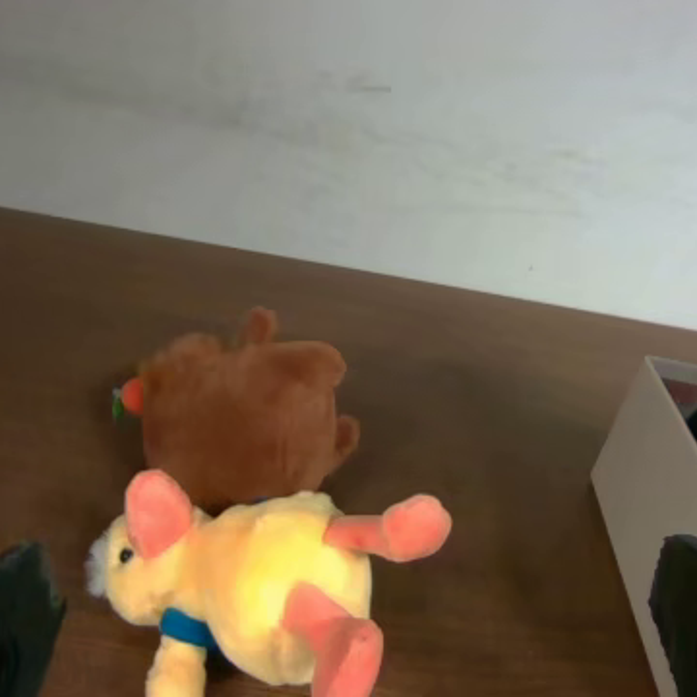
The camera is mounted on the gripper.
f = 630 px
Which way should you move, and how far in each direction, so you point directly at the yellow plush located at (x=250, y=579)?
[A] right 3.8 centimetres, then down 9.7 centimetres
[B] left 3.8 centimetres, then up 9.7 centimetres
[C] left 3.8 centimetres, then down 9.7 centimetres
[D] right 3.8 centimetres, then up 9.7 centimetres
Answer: C
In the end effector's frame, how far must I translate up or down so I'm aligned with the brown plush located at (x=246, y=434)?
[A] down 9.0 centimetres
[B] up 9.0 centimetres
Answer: A
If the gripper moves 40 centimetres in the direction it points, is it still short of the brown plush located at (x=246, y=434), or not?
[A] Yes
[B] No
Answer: B
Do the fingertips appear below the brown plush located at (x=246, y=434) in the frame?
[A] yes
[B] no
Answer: A
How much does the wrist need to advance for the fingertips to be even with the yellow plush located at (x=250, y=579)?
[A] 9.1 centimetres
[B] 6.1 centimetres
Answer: A
